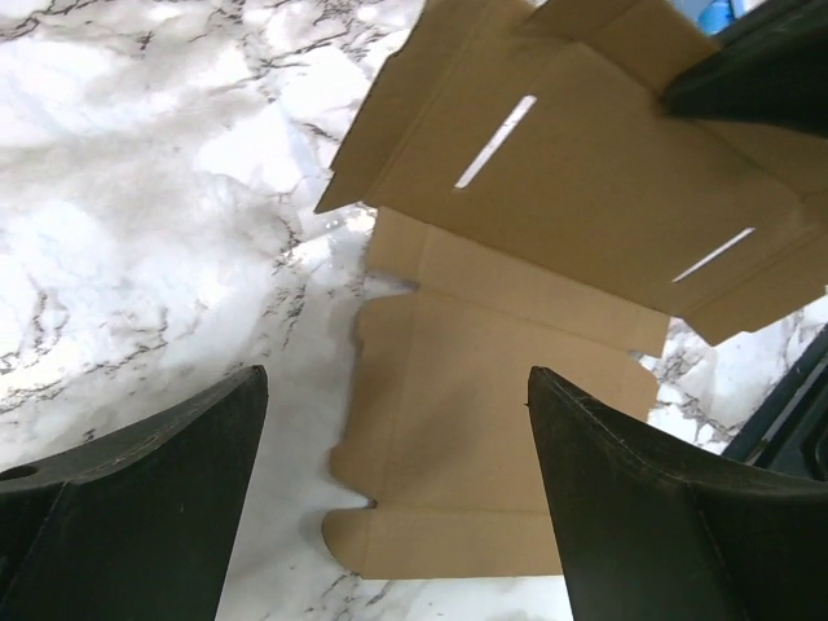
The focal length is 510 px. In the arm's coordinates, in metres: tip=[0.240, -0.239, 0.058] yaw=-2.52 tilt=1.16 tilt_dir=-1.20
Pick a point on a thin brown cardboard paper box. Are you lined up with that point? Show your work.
Thin brown cardboard paper box: at (550, 259)
Where the gripper would land, going straight down: (341, 390)
Offset right in the image ≈ 0.086 m
Offset up in the image ≈ 0.058 m
Image right, in the arm's axes = (cos(yaw), sin(yaw)) = (cos(-2.52), sin(-2.52)) = (-0.813, -0.582)
Image up, in the arm's axes = (-sin(yaw), cos(yaw)) = (0.582, -0.813)
Move = offset right * image right + offset up * image up = 0.086 * (-0.813, -0.582) + 0.058 * (0.582, -0.813) = (-0.036, -0.097) m
Goal = tip + move = (0.240, -0.239) + (-0.036, -0.097) = (0.204, -0.336) m
Length of the move = sqrt((-0.036)^2 + (-0.097)^2) = 0.103 m
Lined up (within 0.02 m)? 0.103 >= 0.02, so no
